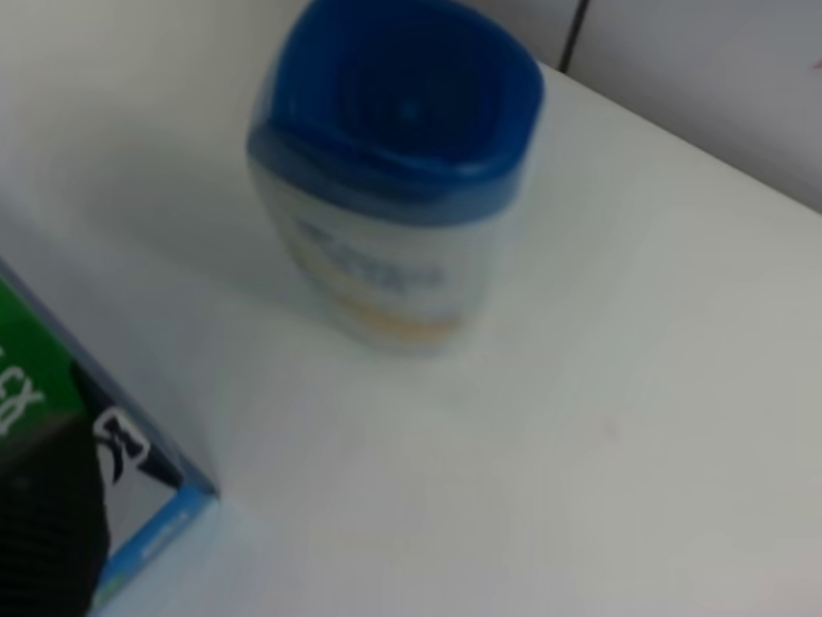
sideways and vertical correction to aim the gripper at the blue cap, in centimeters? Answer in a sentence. 1.5 cm to the left and 4.0 cm up should do it.
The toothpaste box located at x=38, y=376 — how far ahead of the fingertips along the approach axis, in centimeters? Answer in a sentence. That'd be 11.4 cm.
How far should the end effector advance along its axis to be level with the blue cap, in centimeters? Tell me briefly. Looks like 4.4 cm.
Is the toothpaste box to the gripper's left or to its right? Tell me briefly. Hmm, left.
